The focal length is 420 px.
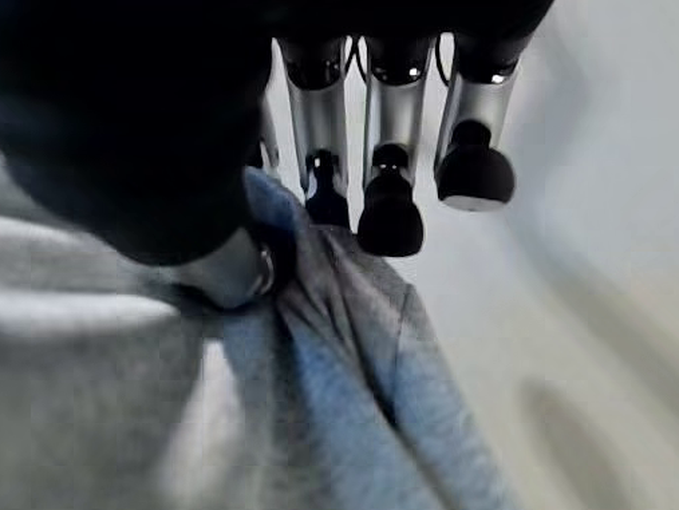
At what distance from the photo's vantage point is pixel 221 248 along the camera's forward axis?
3.36 inches

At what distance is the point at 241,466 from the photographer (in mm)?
88

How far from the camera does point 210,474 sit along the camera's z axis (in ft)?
0.288

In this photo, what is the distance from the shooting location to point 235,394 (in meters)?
0.095

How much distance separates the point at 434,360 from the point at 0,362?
0.311ft

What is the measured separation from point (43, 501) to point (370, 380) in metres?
0.067

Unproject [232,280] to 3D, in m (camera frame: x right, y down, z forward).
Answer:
(-0.024, 0.006, 0.095)

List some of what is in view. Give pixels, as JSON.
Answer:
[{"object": "cloth", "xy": [147, 418]}]

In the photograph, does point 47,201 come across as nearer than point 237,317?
Yes

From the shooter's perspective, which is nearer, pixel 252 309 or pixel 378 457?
pixel 378 457

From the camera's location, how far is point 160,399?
9.7 centimetres

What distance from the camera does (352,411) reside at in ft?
0.285

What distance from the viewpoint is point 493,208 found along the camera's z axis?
0.112 m

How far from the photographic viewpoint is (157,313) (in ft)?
0.348

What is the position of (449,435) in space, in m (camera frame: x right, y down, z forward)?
(0.022, 0.036, 0.085)

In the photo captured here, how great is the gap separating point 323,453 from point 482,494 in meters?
0.031

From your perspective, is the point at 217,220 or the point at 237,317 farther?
the point at 237,317

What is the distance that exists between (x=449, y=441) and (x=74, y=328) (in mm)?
87
